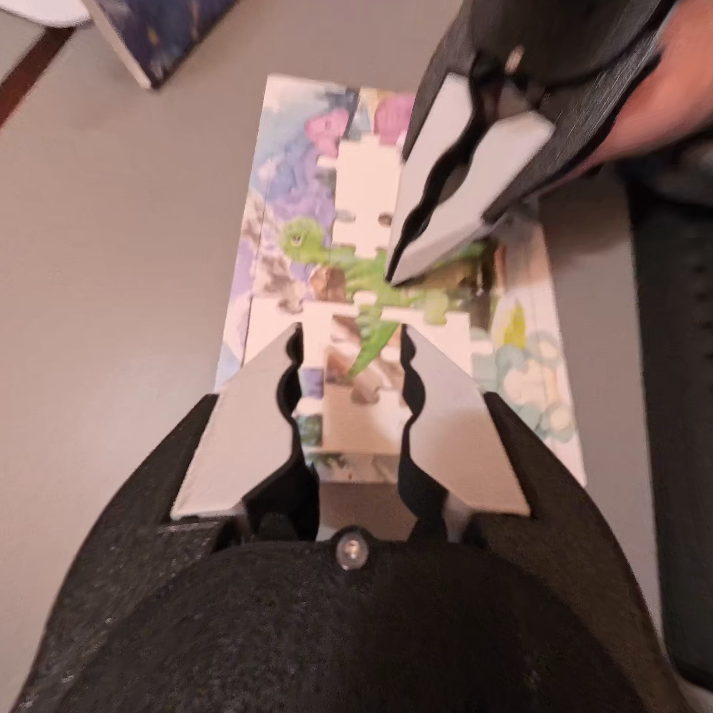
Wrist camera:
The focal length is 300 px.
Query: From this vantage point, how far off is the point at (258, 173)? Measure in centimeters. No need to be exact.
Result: 21
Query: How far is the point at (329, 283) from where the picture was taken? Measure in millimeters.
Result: 195
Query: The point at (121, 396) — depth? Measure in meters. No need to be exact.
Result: 0.16
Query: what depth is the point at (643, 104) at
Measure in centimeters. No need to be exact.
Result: 13
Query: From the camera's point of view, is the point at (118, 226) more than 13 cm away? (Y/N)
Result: Y
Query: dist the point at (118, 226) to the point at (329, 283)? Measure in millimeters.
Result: 138
